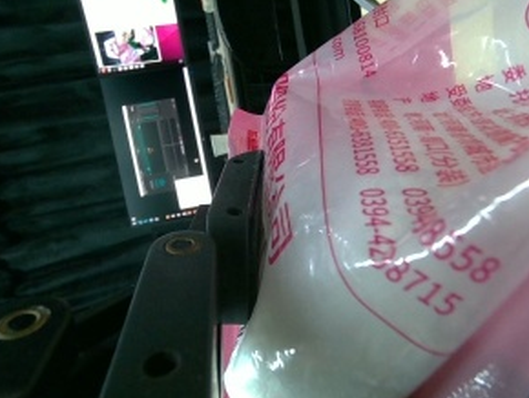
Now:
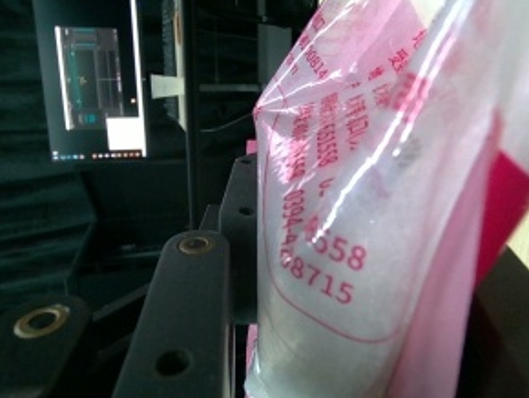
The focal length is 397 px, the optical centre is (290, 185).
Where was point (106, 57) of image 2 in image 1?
[168, 125]
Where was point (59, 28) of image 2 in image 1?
[125, 106]
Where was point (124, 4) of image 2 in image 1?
[179, 75]
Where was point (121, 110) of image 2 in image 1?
[186, 171]
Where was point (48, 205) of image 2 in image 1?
[130, 267]
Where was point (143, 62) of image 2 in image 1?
[201, 124]
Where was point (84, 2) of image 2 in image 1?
[144, 80]
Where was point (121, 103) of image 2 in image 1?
[185, 164]
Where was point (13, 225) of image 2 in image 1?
[102, 289]
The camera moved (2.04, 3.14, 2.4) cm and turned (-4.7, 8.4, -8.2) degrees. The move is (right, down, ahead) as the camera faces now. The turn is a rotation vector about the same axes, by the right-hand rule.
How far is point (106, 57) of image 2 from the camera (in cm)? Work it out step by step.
Same point in image 1: (168, 125)
Lens distortion: small
Corrected for the turn = (168, 125) rotated by (4.7, -8.4, 8.2) degrees = (111, 64)
Shift in y = 64 − 57 = 7 px, too small to triangulate
Estimated depth ≈ 211.6 cm
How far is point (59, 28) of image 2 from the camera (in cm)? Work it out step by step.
Same point in image 1: (125, 106)
Lens distortion: small
Corrected for the turn = (125, 106) rotated by (4.7, -8.4, 8.2) degrees = (64, 34)
Shift in y = 34 − 28 = 6 px, too small to triangulate
Estimated depth ≈ 204.0 cm
